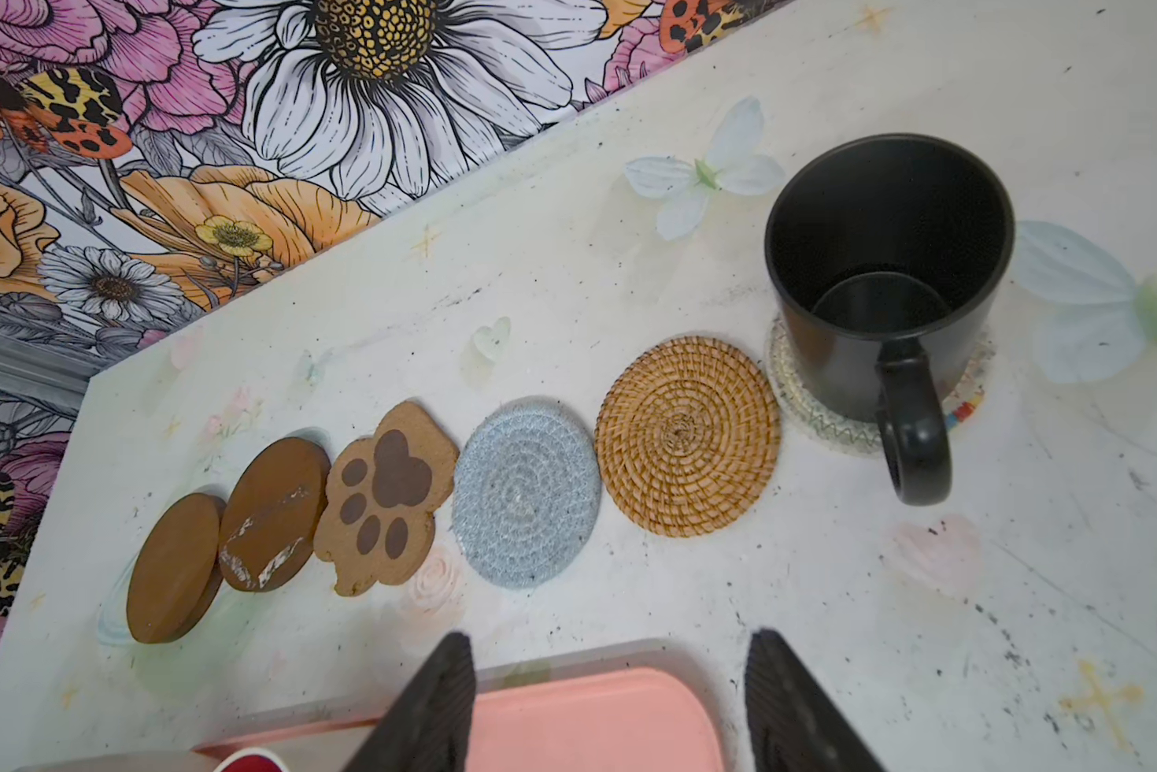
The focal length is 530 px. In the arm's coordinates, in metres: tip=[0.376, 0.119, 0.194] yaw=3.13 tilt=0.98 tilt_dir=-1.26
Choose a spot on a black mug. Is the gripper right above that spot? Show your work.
Black mug: at (888, 229)
Going straight down, the gripper lands at: (774, 639)
Offset right in the image ≈ 0.080 m
Offset up in the image ≈ 0.157 m
Image right, in the arm's axes = (cos(yaw), sin(yaw)) = (cos(3.13), sin(3.13)) = (-1.000, 0.012)
Image up, in the arm's axes = (-sin(yaw), cos(yaw)) = (-0.012, -1.000)
Move = offset right × image right + offset up × image up = 0.080 × (-1.000, 0.012) + 0.157 × (-0.012, -1.000) = (-0.082, -0.156) m
Goal = tip + move = (0.376, 0.119) + (-0.082, -0.156) = (0.294, -0.037) m
Length of the move = √((-0.082)² + (-0.156)²) = 0.176 m
Lined up (within 0.02 m)? 0.176 ≥ 0.02, so no
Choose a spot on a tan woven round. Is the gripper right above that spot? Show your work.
Tan woven round: at (689, 420)
Going straight down, the gripper lands at: (774, 639)
Offset right in the image ≈ -0.032 m
Offset up in the image ≈ 0.104 m
Image right, in the arm's axes = (cos(yaw), sin(yaw)) = (cos(3.13), sin(3.13)) = (-1.000, 0.012)
Image up, in the arm's axes = (-sin(yaw), cos(yaw)) = (-0.012, -1.000)
Move = offset right × image right + offset up × image up = -0.032 × (-1.000, 0.012) + 0.104 × (-0.012, -1.000) = (0.031, -0.104) m
Goal = tip + move = (0.376, 0.119) + (0.031, -0.104) = (0.407, 0.015) m
Length of the move = √(0.031² + (-0.104)²) = 0.109 m
Lined up (within 0.02 m)? 0.109 ≥ 0.02, so no
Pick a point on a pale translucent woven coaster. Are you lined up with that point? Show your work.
Pale translucent woven coaster: at (840, 433)
Going straight down, the gripper lands at: (774, 639)
Offset right in the image ≈ 0.045 m
Offset up in the image ≈ 0.086 m
Image right, in the arm's axes = (cos(yaw), sin(yaw)) = (cos(3.13), sin(3.13)) = (-1.000, 0.012)
Image up, in the arm's axes = (-sin(yaw), cos(yaw)) = (-0.012, -1.000)
Move = offset right × image right + offset up × image up = 0.045 × (-1.000, 0.012) + 0.086 × (-0.012, -1.000) = (-0.046, -0.085) m
Goal = tip + move = (0.376, 0.119) + (-0.046, -0.085) = (0.330, 0.034) m
Length of the move = √((-0.046)² + (-0.085)²) = 0.097 m
Lined up (within 0.02 m)? 0.097 ≥ 0.02, so no
